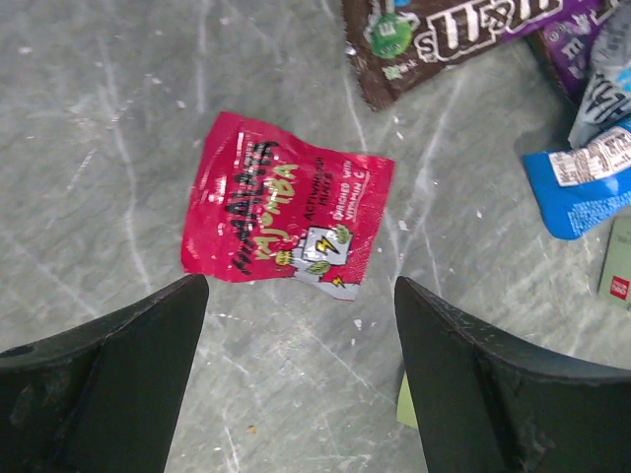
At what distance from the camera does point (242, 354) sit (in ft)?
0.782

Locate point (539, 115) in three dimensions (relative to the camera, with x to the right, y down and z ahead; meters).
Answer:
(0.133, -0.073, 0.225)

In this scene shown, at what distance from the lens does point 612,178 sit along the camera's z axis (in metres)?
0.206

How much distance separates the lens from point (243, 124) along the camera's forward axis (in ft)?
0.653

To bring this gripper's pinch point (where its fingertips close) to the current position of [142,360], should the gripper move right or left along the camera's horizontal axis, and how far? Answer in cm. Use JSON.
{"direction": "left", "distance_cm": 4.5}

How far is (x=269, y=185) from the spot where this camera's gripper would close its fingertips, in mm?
76

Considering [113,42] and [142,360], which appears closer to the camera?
[142,360]

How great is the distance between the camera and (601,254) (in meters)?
0.255

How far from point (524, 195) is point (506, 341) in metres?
0.183

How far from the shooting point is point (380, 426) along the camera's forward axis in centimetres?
26.6

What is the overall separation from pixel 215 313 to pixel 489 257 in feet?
0.570

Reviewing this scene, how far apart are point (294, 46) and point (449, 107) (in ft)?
0.302

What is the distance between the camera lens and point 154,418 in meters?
0.104

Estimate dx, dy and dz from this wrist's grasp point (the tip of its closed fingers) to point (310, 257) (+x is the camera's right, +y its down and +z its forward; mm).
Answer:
(-4, -9, 65)

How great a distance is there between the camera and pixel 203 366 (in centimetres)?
23.7

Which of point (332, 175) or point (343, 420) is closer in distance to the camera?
point (332, 175)

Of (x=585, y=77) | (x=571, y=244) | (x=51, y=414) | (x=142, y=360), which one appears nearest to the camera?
(x=51, y=414)

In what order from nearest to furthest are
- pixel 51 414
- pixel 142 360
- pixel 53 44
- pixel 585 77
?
pixel 51 414 < pixel 142 360 < pixel 53 44 < pixel 585 77

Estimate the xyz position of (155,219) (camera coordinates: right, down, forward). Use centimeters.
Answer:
(-8.7, -1.1, 21.1)

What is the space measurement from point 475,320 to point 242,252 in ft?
0.455

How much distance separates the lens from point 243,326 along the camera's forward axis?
23.4cm

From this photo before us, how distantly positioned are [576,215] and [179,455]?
0.290 meters

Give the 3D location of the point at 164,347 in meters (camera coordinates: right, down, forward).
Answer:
(-0.043, 0.031, 0.110)

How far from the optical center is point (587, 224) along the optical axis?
22.5cm

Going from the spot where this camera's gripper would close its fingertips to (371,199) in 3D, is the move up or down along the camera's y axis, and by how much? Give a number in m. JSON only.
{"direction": "up", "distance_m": 0.041}

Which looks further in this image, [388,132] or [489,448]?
[388,132]

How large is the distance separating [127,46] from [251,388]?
8.09 inches
